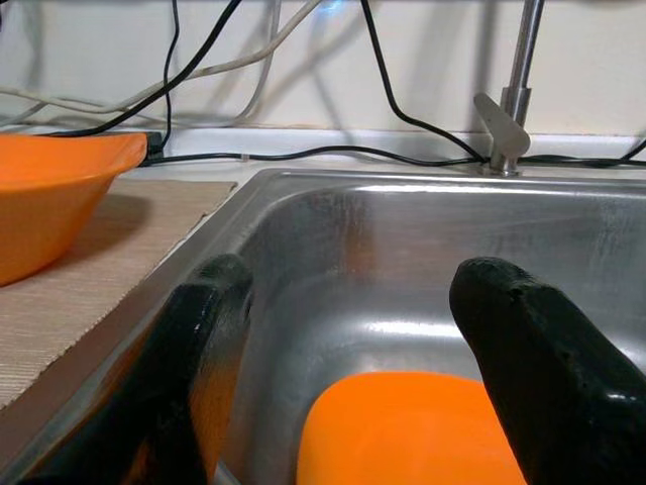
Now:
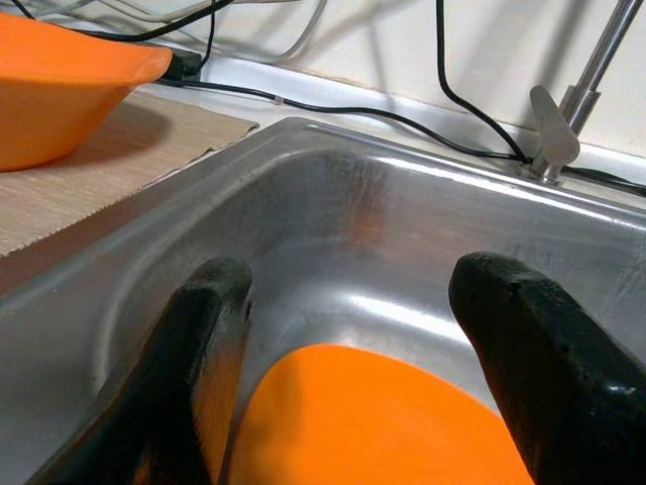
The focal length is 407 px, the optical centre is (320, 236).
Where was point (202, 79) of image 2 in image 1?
[166, 154]
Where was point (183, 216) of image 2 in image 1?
hidden
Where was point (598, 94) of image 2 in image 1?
[529, 90]
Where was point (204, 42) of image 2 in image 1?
[162, 121]
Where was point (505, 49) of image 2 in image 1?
[438, 68]
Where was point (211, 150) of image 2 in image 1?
[205, 215]
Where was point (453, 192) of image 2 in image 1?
[430, 203]
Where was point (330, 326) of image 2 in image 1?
[349, 359]
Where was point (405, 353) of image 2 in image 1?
[426, 365]
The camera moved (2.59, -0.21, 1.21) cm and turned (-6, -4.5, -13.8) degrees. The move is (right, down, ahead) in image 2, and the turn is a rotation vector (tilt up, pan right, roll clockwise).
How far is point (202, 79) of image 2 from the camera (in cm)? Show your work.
Match in image 1: (166, 154)
Lens distortion: small
With the camera's turn undone = (166, 154) rotated by (6, 4.5, 13.8) degrees = (226, 80)
Parallax in x = 226 - 202 = 24 px
Pixels from centre = 226 - 320 = -94 px
Depth = (focal length · move right - pixels from centre · move ahead) / parallax = (407 · 2.59 - (-94) · 1.21) / 24 = (1054.13 - (-113.74)) / 24 = 1167.87 / 24 = 48.7 cm
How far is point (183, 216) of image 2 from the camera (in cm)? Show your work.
Match in image 1: hidden, so can't triangulate
Depth ≈ 21.0 cm
